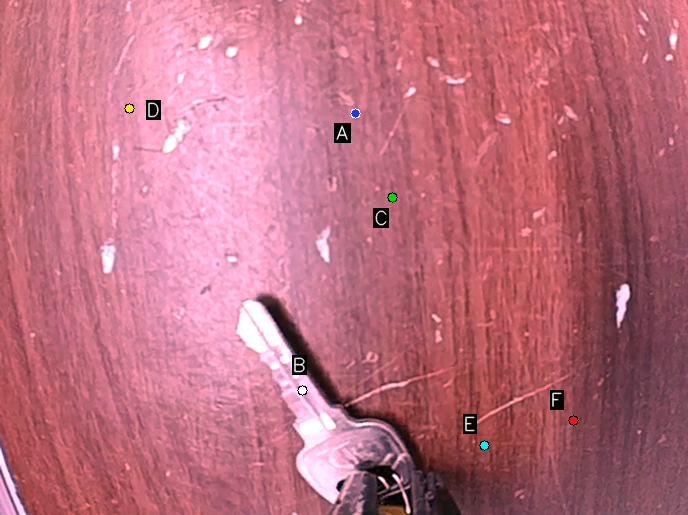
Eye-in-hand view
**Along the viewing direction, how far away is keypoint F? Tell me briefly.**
Depth: 89 millimeters.

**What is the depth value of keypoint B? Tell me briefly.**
Depth: 97 millimeters.

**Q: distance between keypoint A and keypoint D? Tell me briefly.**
My estimate is 53 millimeters.

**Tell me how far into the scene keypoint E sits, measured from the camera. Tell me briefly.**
Roughly 93 millimeters.

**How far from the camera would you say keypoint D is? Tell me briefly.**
The depth is 96 millimeters.

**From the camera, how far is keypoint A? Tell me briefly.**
Depth: 89 millimeters.

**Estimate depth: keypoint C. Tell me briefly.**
I'd estimate 90 millimeters.

